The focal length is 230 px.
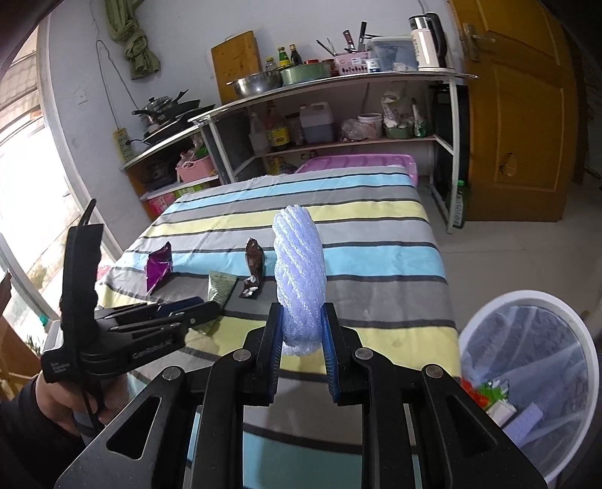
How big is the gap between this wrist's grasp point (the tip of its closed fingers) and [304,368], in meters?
0.062

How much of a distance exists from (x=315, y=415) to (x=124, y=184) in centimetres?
151.5

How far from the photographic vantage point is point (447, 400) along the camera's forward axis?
0.163ft

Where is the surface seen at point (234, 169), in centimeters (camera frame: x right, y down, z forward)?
(-31.2, -40.6, 104.3)

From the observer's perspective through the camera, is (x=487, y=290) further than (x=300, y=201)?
Yes

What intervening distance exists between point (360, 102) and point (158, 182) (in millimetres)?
1236

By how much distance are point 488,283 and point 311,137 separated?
3.458ft

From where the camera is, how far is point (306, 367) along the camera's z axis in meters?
0.163

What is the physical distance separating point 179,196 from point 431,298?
1.358 meters

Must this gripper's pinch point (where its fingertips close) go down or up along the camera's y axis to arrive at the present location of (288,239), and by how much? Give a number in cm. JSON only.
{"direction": "up", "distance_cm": 4.5}

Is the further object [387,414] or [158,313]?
[158,313]

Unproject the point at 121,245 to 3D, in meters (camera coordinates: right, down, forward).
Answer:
(-1.083, -0.048, 1.104)

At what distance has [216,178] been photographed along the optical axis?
3.353 feet

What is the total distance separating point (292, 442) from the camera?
118 millimetres

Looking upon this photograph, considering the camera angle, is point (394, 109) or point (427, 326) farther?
point (394, 109)

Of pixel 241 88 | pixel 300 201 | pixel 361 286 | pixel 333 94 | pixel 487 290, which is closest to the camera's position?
pixel 361 286

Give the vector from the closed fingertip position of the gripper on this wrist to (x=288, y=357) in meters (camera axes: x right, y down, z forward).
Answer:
(-0.010, 0.047, 0.044)

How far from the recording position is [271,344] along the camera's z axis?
0.084 meters

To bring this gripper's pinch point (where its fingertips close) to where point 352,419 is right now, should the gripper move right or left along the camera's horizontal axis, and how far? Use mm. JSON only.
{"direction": "right", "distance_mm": 34}

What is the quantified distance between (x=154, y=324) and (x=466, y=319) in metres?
0.836

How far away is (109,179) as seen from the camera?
960 millimetres

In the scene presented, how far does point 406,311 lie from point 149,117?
163.7cm

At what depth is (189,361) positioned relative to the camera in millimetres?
186

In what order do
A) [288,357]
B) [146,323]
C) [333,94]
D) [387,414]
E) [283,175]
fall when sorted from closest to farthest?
[387,414] → [146,323] → [288,357] → [283,175] → [333,94]

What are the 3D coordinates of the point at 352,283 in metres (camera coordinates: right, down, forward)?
(0.051, 0.029, 0.216)

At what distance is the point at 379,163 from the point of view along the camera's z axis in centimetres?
90.6

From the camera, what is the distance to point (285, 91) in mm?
738
